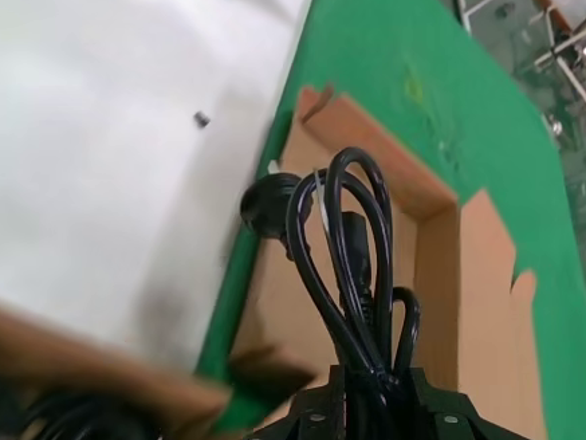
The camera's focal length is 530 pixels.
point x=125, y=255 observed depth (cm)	33.6
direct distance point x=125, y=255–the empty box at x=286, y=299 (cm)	10.4
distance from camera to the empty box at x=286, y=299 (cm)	34.4
